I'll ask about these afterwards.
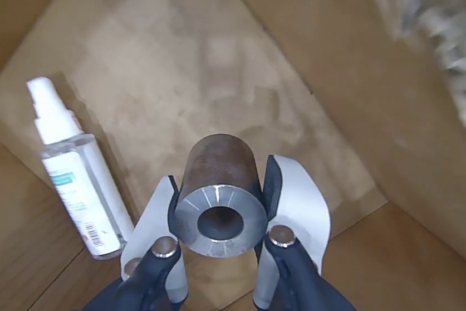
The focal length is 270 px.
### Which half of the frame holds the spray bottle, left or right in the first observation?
left

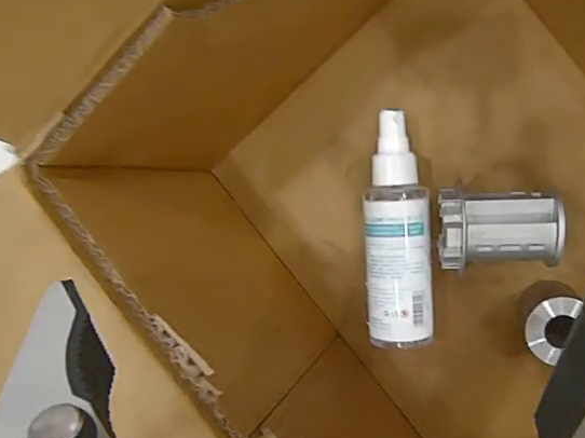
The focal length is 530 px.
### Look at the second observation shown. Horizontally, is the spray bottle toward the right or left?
right

